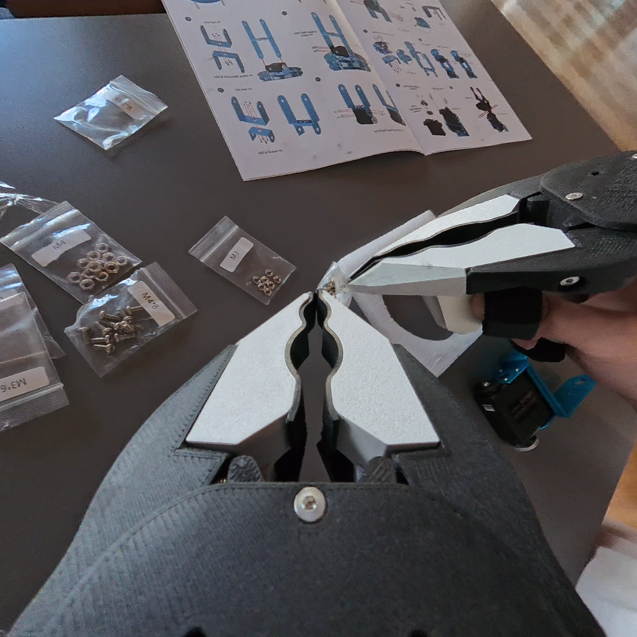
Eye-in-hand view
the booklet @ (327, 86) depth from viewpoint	26 cm
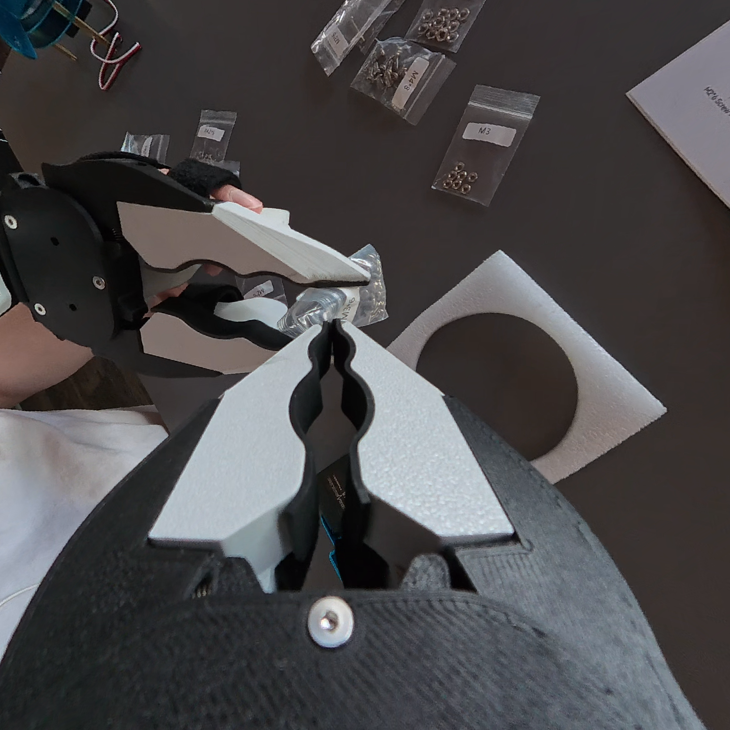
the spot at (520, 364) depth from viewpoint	23 cm
